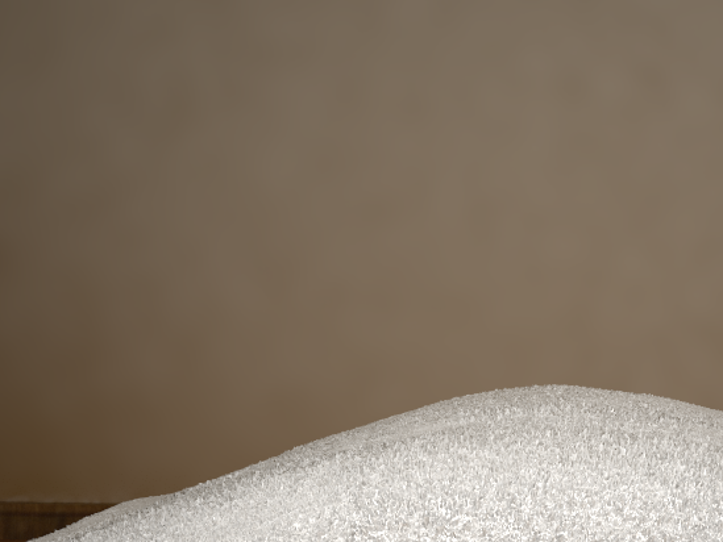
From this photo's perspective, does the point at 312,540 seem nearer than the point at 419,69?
Yes

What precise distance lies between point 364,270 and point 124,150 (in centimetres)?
76

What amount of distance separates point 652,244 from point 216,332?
3.92 ft

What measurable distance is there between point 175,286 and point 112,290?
177 mm

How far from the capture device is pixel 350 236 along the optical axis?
3172 mm

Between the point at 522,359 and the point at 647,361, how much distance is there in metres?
0.33

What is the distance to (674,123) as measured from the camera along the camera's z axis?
303cm

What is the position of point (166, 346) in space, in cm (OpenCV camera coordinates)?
(-52, 20, 325)

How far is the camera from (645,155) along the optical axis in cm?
304

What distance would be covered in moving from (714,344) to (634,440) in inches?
105

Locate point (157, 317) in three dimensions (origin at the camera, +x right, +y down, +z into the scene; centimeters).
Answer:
(-55, 12, 326)

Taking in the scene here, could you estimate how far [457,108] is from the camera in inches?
123

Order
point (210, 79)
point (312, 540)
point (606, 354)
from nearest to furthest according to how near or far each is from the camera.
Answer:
1. point (312, 540)
2. point (606, 354)
3. point (210, 79)

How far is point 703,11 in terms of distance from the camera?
9.92 ft

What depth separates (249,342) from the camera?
10.5 ft

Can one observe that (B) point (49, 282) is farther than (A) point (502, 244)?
Yes

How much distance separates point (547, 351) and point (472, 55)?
0.83 m

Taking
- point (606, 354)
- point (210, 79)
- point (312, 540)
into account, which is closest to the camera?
point (312, 540)

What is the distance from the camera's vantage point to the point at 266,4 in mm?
3253

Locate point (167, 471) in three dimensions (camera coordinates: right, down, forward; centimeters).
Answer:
(-51, 53, 323)

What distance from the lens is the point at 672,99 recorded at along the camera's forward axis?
3029 mm

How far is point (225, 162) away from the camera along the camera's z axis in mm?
3248
